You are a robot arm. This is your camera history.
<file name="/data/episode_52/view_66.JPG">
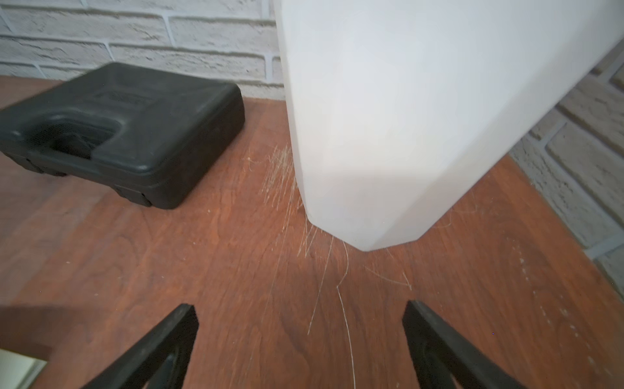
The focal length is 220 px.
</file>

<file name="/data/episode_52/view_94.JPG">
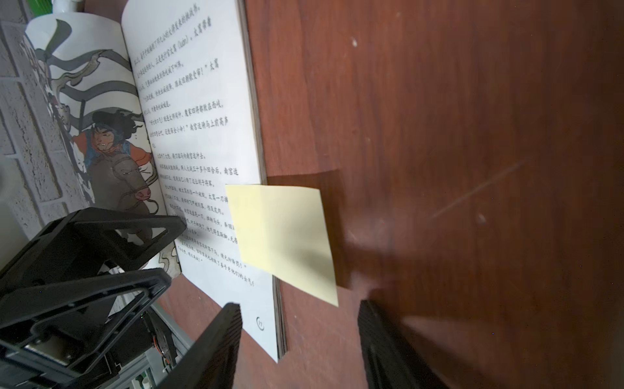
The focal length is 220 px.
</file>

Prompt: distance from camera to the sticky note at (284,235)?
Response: 11.6 cm

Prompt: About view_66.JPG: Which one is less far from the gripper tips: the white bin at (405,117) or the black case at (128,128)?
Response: the white bin

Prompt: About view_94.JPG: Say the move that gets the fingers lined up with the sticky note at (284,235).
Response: left 1.1 cm; up 1.7 cm

